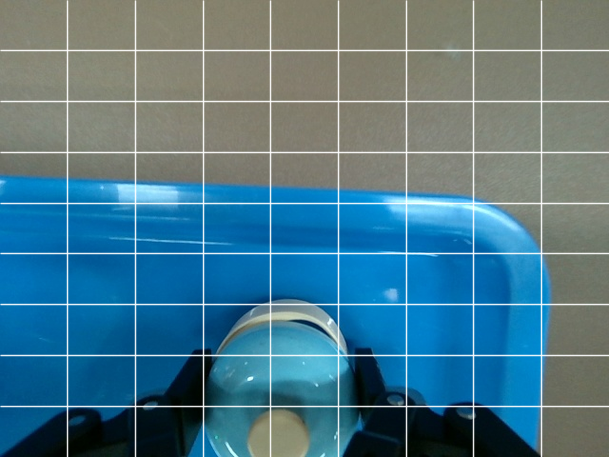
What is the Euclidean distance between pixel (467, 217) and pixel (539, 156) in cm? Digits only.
5.8
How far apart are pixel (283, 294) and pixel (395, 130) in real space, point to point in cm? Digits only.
8.5
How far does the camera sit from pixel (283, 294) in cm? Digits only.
16.1
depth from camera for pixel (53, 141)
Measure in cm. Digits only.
16.3
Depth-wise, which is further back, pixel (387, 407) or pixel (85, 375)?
pixel (85, 375)
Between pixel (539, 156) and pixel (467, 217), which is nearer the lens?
pixel (467, 217)
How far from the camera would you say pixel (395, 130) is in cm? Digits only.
15.6
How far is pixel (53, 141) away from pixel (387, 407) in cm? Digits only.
17.4
